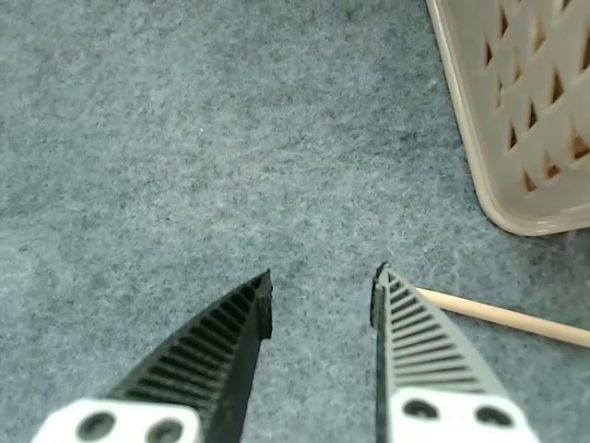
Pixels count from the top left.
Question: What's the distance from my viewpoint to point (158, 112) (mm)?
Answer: I'd estimate 197 mm.

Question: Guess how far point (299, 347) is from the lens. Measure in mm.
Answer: Point (299, 347) sits about 165 mm away.

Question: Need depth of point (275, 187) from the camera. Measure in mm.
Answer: Point (275, 187) sits about 181 mm away.

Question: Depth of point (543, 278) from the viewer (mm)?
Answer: Roughly 161 mm from the viewpoint.

